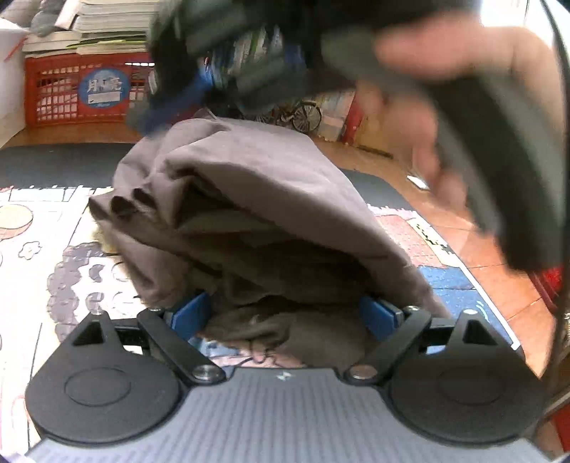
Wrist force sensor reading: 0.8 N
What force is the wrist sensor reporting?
The wrist force sensor is reporting 0.8 N.
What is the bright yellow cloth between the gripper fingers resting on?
The cloth is grey-brown, not bright yellow, and it rests on a surface with a colourful printed pattern.
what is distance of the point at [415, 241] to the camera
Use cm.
about 30.1 centimeters
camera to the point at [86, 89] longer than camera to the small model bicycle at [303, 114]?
no
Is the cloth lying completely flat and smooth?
No, it's folded.
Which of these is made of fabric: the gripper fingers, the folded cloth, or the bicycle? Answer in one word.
Cloth
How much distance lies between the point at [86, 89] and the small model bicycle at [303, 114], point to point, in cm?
about 43.9 centimeters
